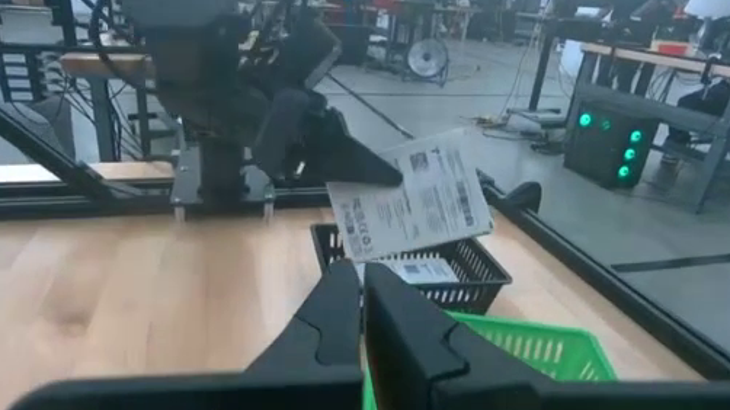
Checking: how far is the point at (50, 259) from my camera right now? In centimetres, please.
44.9 centimetres.
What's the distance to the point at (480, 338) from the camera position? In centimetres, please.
7.1 centimetres.
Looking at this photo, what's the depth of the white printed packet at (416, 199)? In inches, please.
15.2 inches.
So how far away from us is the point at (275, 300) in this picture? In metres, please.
0.428 metres.
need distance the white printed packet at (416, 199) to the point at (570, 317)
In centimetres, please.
19.5 centimetres.
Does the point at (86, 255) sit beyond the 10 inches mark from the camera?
Yes.
